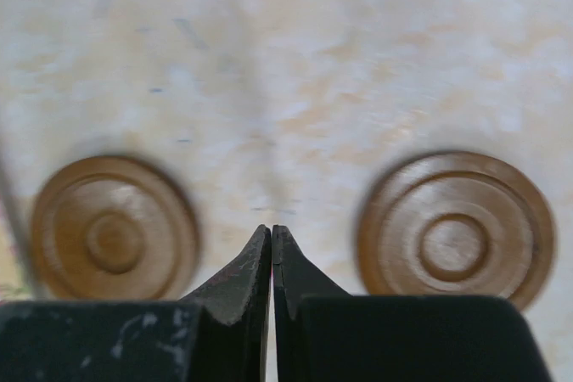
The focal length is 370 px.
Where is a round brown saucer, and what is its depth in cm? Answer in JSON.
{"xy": [456, 233], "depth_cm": 20.9}
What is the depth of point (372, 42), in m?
0.20
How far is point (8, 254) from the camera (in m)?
0.24
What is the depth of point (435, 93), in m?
0.20
